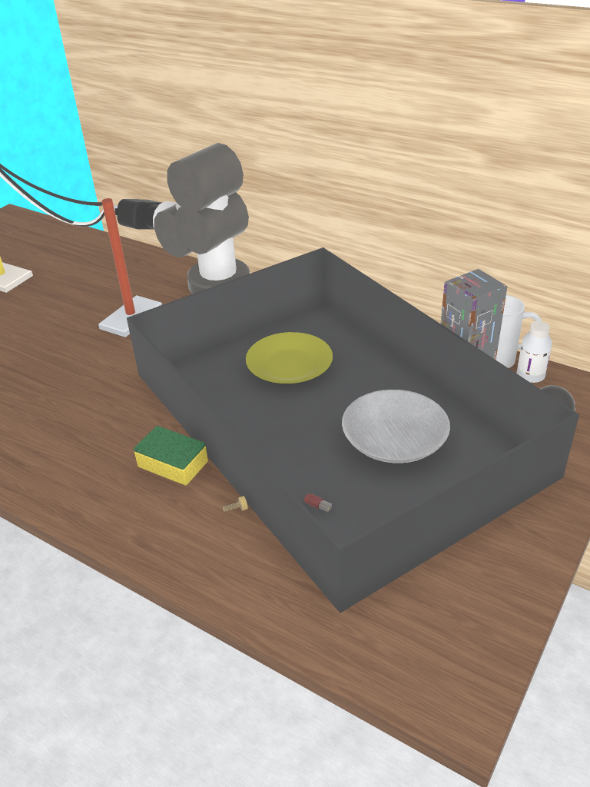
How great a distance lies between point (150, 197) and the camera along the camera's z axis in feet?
6.747

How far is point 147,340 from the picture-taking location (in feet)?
3.931

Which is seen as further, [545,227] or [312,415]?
[545,227]

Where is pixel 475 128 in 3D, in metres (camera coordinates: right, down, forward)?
(0.350, -0.514, 1.463)

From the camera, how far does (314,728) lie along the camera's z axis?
1727 mm

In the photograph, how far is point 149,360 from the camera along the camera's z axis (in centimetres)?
123.0

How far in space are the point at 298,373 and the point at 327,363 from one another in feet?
0.174

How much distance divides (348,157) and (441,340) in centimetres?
63.2

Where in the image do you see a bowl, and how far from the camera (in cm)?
(396, 426), 118.4 cm

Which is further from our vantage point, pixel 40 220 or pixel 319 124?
pixel 40 220

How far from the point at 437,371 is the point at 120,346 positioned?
22.90 inches

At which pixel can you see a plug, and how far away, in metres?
[317, 502], 1.053 metres

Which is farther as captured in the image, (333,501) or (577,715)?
(577,715)

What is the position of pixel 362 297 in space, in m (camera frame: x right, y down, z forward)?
(0.122, -0.172, 1.356)

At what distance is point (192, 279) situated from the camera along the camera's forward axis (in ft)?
4.957

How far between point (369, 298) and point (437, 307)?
17.86 inches

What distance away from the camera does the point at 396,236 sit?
169.8cm

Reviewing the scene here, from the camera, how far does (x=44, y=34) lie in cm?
311.6

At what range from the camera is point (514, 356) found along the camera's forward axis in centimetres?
129.2
